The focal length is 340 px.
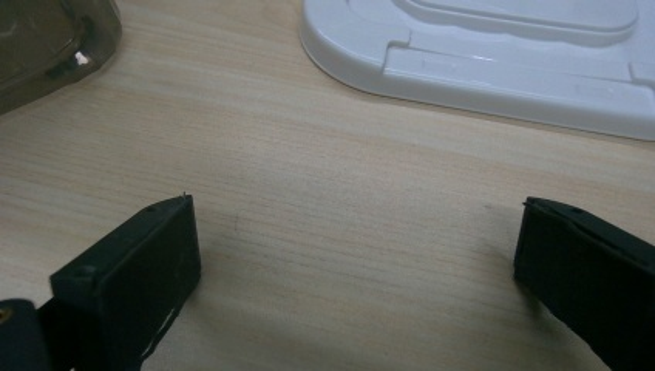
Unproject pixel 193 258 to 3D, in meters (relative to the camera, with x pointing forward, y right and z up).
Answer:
(0.081, -0.032, -0.018)

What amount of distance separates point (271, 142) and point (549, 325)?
0.100 meters

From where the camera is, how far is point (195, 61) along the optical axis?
135 millimetres

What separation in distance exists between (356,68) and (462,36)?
4.7cm

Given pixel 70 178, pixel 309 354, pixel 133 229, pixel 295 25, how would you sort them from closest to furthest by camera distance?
pixel 133 229 → pixel 309 354 → pixel 70 178 → pixel 295 25

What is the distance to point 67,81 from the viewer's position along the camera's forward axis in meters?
0.128

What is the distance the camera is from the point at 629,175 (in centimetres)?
11.2

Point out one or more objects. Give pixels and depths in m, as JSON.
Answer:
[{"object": "white plastic lid", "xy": [495, 53], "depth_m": 0.127}]

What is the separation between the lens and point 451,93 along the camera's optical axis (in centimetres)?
11.9

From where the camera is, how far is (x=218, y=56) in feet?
0.446

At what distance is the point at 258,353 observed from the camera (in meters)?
0.087

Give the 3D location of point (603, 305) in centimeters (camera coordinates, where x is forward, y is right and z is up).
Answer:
(6.3, 5.3, -2.3)

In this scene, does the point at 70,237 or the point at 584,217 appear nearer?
the point at 584,217

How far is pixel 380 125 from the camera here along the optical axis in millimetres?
121

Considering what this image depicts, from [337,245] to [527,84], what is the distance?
0.288 ft

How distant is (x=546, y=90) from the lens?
116 mm

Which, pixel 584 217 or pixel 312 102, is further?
pixel 312 102
